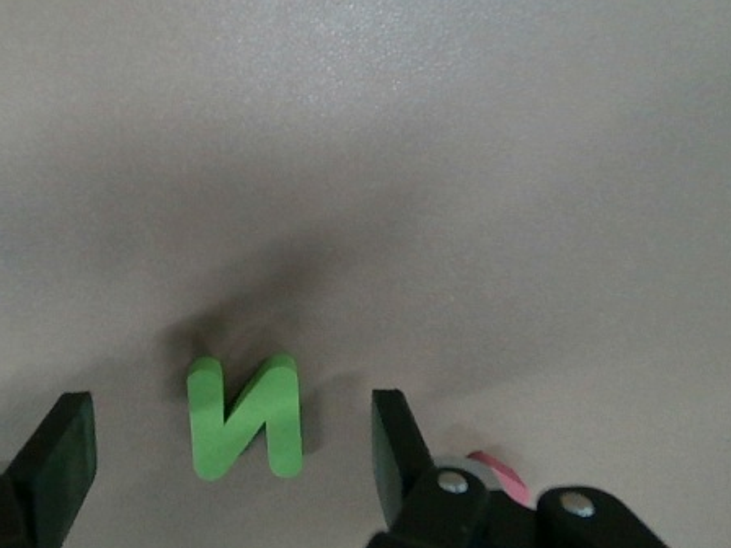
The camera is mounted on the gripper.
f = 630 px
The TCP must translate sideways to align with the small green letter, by 0.9 cm to the right.
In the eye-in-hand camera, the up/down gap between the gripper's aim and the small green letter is 0.1 cm up.
